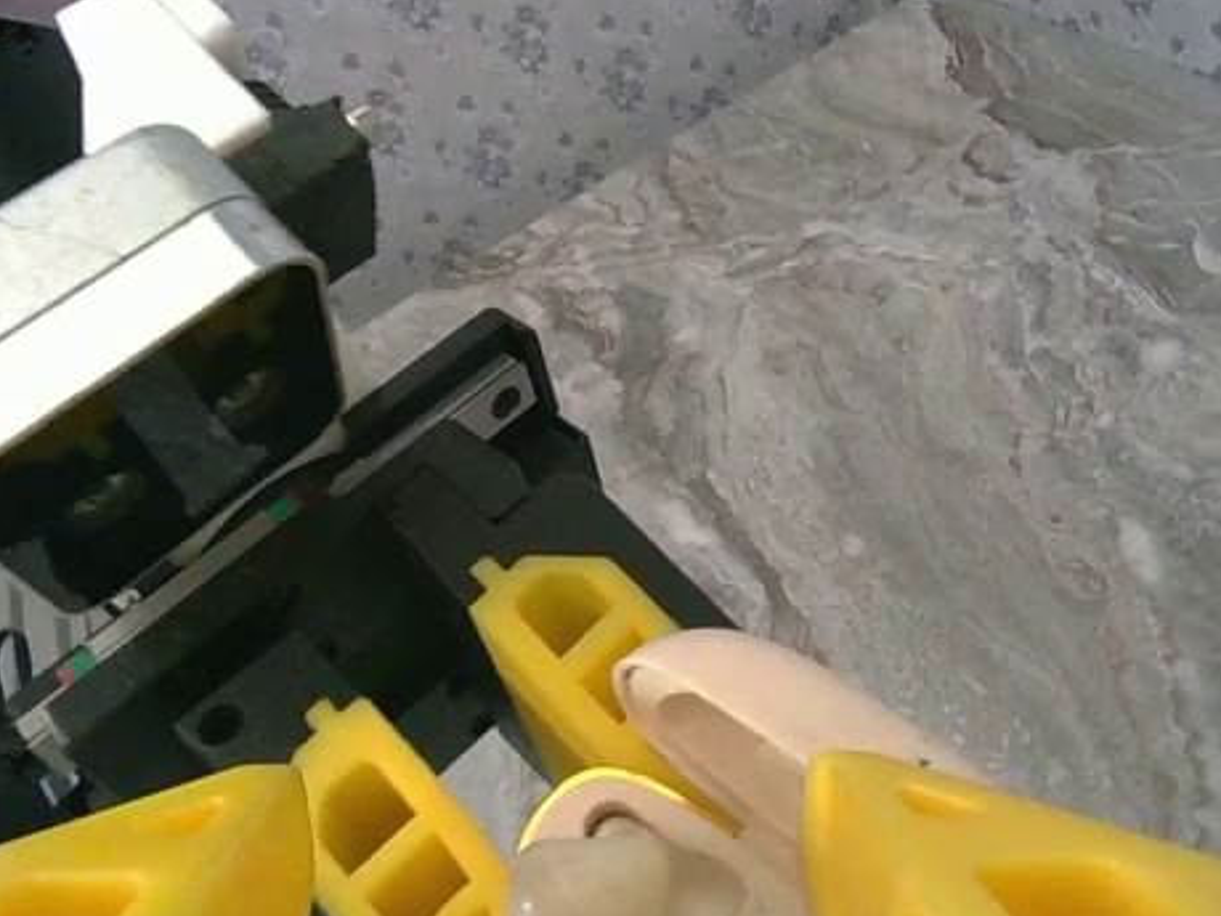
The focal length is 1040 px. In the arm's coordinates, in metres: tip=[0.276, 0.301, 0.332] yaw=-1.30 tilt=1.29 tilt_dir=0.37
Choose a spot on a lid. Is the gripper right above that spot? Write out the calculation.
Lid: at (728, 704)
Going straight down, the gripper lands at: (587, 850)
Error right in the picture ≈ 0.015 m
Error up in the picture ≈ 0.014 m
Picture right, in the arm's axes = (cos(yaw), sin(yaw)) = (cos(-1.30), sin(-1.30)) = (0.267, -0.964)
Picture up, in the arm's axes = (-sin(yaw), cos(yaw)) = (0.964, 0.267)
Move = error right * picture right + error up * picture up = 0.015 * (0.267, -0.964) + 0.014 * (0.964, 0.267) = (0.018, -0.011) m
Target = tip + move = (0.276, 0.301) + (0.018, -0.011) = (0.294, 0.290) m
Distance to move = sqrt(0.018^2 + (-0.011)^2) = 0.021 m
Lined up (within 0.02 m)? 0.021 >= 0.02, so no
